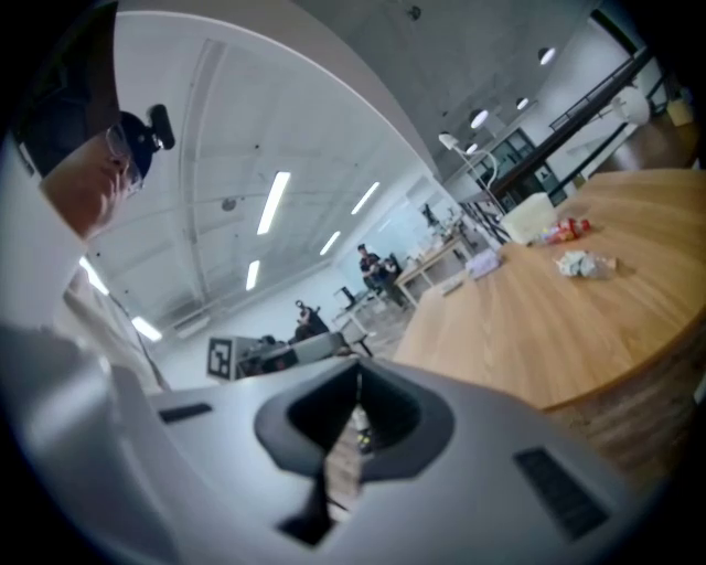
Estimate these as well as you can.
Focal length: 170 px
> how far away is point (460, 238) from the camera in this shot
157.7 cm
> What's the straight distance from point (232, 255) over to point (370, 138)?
456.9 cm
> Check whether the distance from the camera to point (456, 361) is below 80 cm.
Yes
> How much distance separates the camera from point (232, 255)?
359.2 cm
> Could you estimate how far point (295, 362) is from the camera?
18.4 cm
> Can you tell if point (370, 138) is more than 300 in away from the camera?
No
